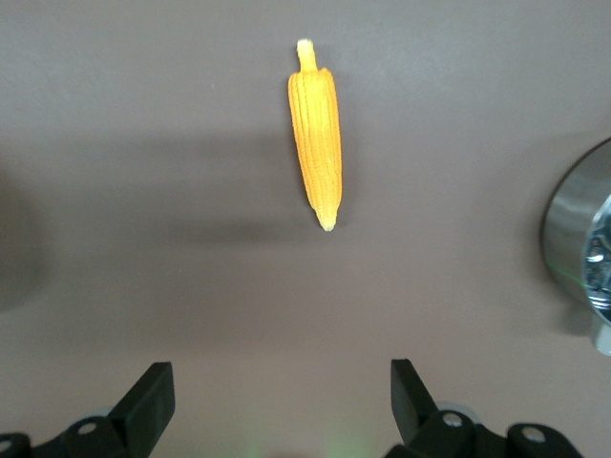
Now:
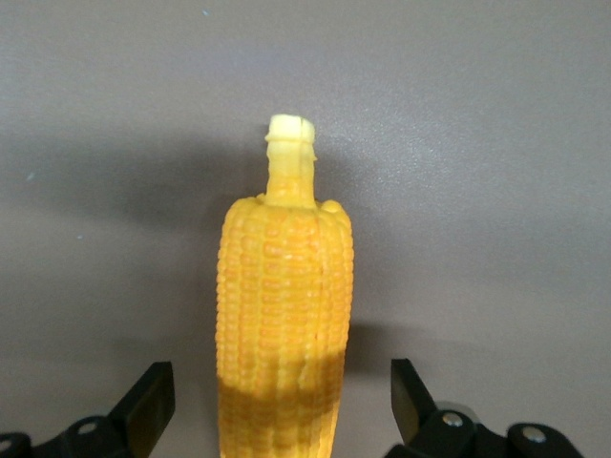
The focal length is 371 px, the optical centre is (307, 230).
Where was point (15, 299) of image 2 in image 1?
[219, 135]
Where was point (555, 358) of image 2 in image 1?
[434, 118]
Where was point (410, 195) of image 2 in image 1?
[361, 60]
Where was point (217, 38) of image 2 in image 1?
[276, 15]
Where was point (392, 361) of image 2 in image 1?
on the gripper
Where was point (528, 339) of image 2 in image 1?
[421, 111]
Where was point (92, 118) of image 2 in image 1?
[236, 57]
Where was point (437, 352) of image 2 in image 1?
[385, 124]
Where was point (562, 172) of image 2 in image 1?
[420, 37]
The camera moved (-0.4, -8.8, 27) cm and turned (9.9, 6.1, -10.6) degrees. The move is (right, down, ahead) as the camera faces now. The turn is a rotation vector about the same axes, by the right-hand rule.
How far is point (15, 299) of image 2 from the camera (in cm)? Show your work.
Match in image 1: (219, 135)
Lens distortion: small
Corrected for the turn = (219, 135) rotated by (-9.9, -6.1, 10.6) degrees = (193, 181)
Shift in x = 193 − 15 = 178 px
Pixels from centre = 193 − 307 = -114 px
Depth = (focal length × move right − pixels from centre × move ahead) / shift = (371 × (-0.4) − (-114) × 27) / 178 = (-148.4 − (-3078)) / 178 = 2929.6 / 178 = 16.5 cm
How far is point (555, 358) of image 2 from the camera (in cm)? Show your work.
Match in image 1: (434, 118)
Lens distortion: small
Corrected for the turn = (434, 118) rotated by (-9.9, -6.1, 10.6) degrees = (400, 207)
Shift in x = 400 − 555 = -155 px
Pixels from centre = 400 − 307 = 93 px
Depth = (focal length × move right − pixels from centre × move ahead) / shift = (371 × (-0.4) − 93 × 27) / (-155) = (-148.4 − 2511) / (-155) = -2659.4 / (-155) = 17.2 cm
